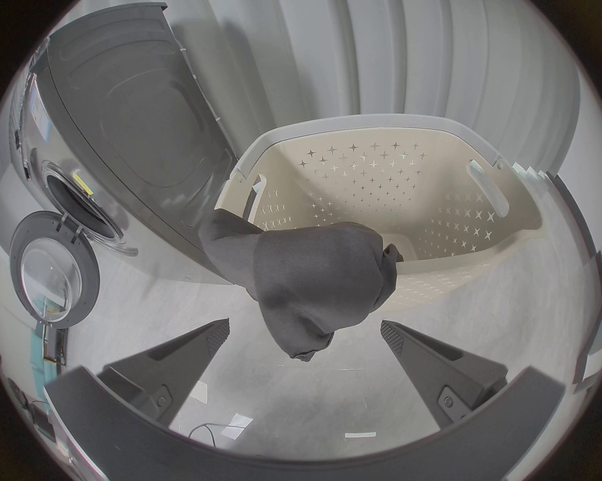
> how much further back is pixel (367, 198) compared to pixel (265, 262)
253 millimeters
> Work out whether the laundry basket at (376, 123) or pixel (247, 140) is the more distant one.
Pixel (247, 140)
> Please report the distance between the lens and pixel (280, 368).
349 millimeters
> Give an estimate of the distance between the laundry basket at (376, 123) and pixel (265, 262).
295 millimeters
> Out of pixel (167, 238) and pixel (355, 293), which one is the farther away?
Pixel (167, 238)
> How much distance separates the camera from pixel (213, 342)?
79 millimeters
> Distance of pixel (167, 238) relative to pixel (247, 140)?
504 millimeters
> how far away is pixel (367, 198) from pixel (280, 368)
480 millimeters
